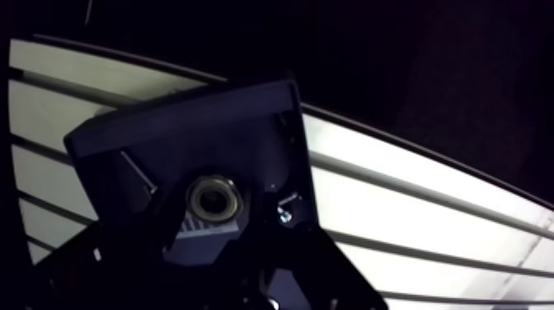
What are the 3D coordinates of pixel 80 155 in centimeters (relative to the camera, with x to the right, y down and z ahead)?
(-10.4, -0.4, 14.7)

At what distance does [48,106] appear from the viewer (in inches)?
6.49

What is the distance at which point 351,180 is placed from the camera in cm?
19.2

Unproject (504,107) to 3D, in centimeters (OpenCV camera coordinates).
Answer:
(71.1, -17.3, 77.0)

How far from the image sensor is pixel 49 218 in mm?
205

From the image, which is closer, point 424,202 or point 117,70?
point 117,70

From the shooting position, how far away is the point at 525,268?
0.244 meters

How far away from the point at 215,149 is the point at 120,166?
0.198 feet

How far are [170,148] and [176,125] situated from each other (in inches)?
1.40

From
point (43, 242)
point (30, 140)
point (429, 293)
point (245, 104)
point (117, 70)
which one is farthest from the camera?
point (429, 293)

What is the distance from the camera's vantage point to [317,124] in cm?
17.5

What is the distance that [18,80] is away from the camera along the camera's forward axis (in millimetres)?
157

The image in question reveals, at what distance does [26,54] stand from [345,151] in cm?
21.3

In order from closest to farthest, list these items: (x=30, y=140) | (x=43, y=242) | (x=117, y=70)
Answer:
(x=117, y=70), (x=30, y=140), (x=43, y=242)

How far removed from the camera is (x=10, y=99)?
160 millimetres

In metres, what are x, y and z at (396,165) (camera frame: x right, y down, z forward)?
(0.077, 0.001, 0.188)

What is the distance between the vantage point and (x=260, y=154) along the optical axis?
175 mm

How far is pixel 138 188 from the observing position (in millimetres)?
182

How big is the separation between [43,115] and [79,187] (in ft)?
0.186

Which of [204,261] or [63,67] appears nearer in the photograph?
[63,67]

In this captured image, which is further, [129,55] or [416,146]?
[416,146]

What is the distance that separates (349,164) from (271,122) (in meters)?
0.058

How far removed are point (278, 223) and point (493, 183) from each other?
18.0 cm
